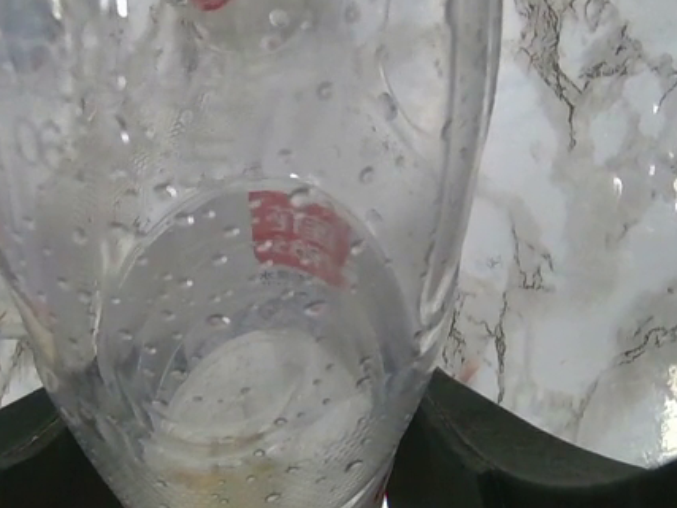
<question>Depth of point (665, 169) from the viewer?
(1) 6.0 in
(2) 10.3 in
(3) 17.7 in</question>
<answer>(2) 10.3 in</answer>
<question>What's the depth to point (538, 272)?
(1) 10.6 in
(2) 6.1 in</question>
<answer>(1) 10.6 in</answer>
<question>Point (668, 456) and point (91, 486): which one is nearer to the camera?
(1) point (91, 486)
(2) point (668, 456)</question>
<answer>(1) point (91, 486)</answer>
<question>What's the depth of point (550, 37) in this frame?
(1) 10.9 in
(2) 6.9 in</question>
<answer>(1) 10.9 in</answer>
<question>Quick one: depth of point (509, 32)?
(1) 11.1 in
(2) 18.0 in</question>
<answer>(1) 11.1 in</answer>
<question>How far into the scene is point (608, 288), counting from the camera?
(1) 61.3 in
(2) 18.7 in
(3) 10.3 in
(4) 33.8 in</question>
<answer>(3) 10.3 in</answer>
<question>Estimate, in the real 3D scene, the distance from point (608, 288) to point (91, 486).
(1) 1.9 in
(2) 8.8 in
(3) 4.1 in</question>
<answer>(2) 8.8 in</answer>
